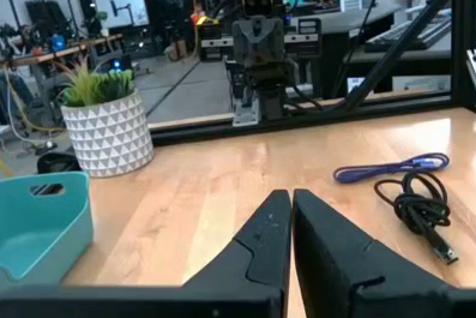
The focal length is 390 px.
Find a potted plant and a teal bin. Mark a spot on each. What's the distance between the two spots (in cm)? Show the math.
Potted plant: pixel (102, 108), depth ≈ 61.5 cm
Teal bin: pixel (6, 240), depth ≈ 46.9 cm
Offset across the image ≈ 18.4 cm
Depth offset = 61.5 - 46.9 = 14.6 cm
Distance = sqrt(offset across the image^2 + depth offset^2) = sqrt(18.4^2 + 14.6^2) = 23.5 cm
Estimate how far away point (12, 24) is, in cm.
483.3
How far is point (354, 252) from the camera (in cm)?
6.8
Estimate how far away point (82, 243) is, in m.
0.43
